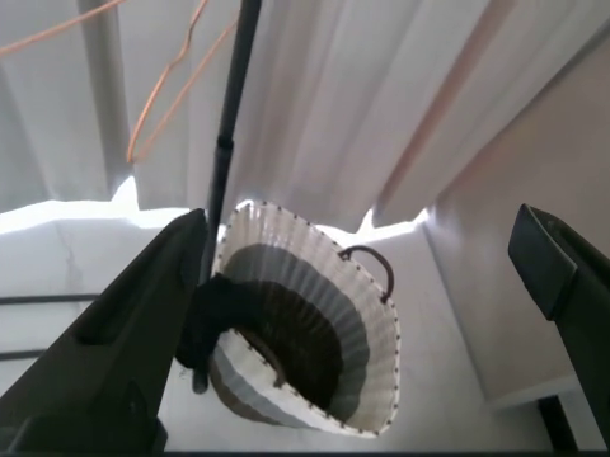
**Question:** farther from camera: the spot at pixel <352, 60> than the spot at pixel <501, 425>? Reply YES or NO.
**Answer:** NO.

**Question:** farther from camera: the spot at pixel <181, 94> than the spot at pixel <458, 343>? Reply YES or NO.
**Answer:** NO.

**Question:** farther from camera: the spot at pixel <46, 113> than the spot at pixel <444, 274>? Reply YES or NO.
**Answer:** NO.

**Question:** Checking: how far is the spot at pixel <420, 210> from my camera right now?
**Answer:** 5 ft.

**Question:** How distant is the spot at pixel <458, 343> from the spot at pixel <501, 425>?
**Answer:** 1 ft.

**Question:** how far away is the spot at pixel <444, 274> from the spot at pixel <46, 113>
**Answer:** 4 ft.

